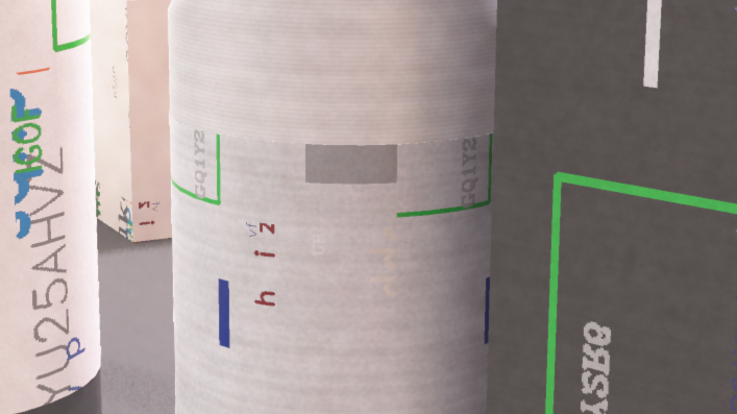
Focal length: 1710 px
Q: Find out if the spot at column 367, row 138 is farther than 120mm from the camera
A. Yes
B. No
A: A.
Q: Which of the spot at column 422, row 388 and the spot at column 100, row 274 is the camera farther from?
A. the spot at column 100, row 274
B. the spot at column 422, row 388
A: A.
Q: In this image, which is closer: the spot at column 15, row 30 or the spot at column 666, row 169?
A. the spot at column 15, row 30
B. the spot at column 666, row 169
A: B.
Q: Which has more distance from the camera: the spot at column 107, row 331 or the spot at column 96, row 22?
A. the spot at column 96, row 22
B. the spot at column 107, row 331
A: A.
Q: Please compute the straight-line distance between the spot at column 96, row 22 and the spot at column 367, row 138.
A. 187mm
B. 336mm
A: B.
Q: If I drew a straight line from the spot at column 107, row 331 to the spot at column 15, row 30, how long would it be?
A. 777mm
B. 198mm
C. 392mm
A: B.
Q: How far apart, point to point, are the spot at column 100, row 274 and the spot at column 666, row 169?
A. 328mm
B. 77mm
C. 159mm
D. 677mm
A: A.
